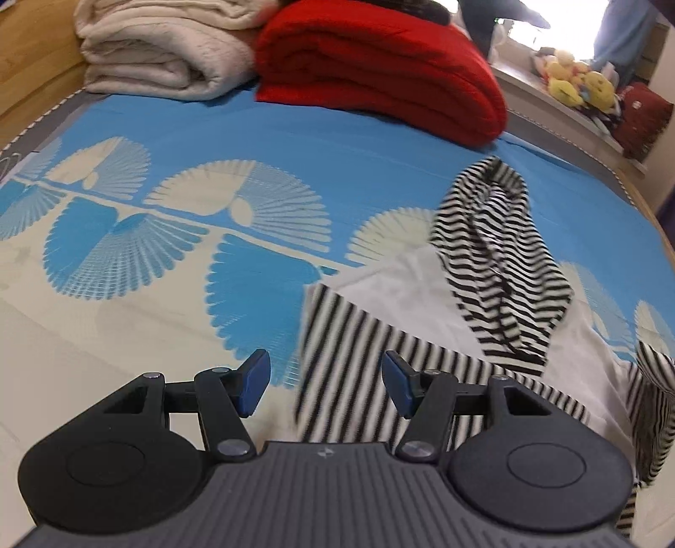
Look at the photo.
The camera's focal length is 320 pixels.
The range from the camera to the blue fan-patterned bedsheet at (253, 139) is 51 cm.
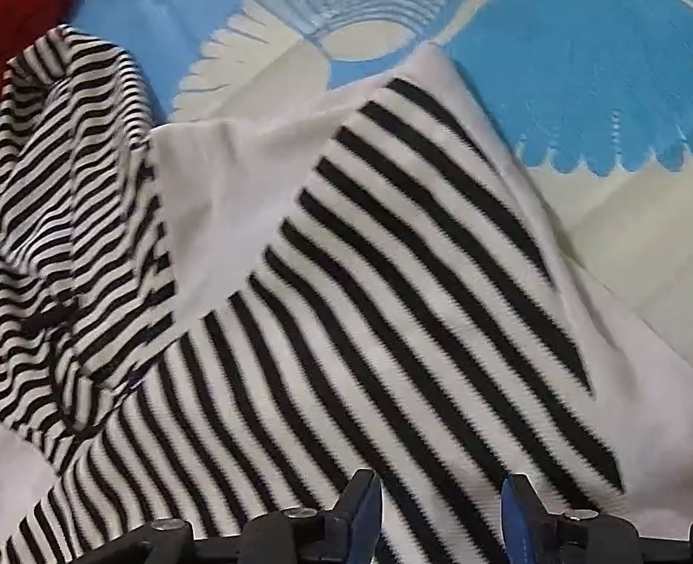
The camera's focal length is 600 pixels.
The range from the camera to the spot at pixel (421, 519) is 20 cm.
